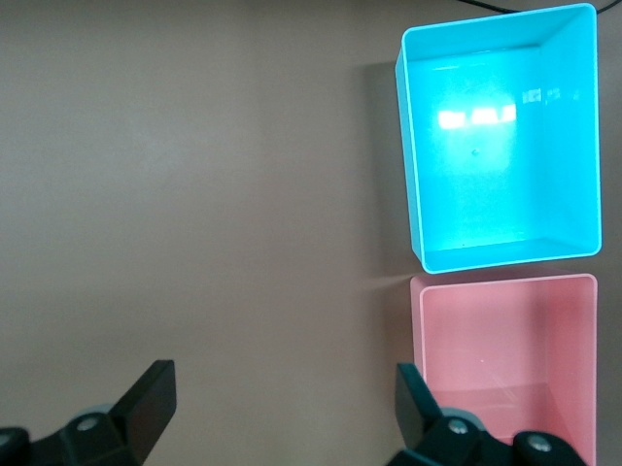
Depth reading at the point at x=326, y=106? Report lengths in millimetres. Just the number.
576
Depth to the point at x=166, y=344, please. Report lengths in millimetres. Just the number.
629
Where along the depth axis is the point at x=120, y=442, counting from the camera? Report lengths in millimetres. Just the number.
102
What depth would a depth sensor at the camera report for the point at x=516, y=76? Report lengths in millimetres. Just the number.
567
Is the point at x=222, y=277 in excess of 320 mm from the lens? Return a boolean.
True
